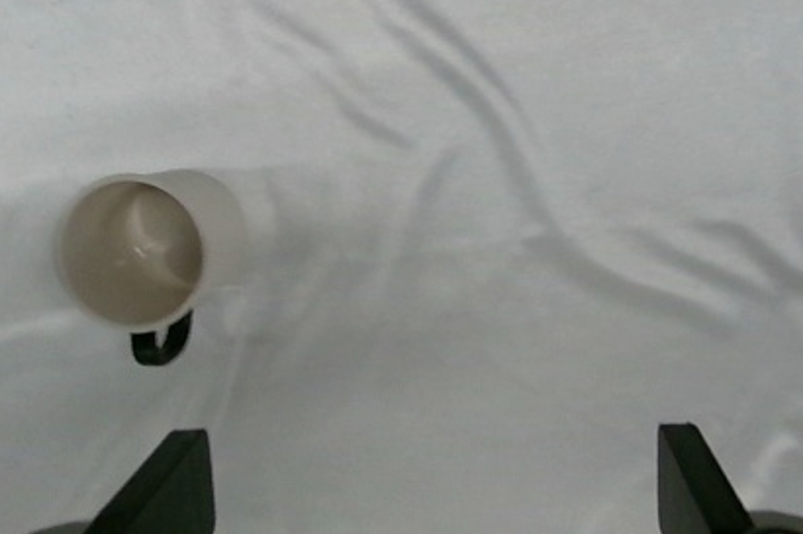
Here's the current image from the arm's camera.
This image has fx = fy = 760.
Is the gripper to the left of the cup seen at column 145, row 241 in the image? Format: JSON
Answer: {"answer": false}
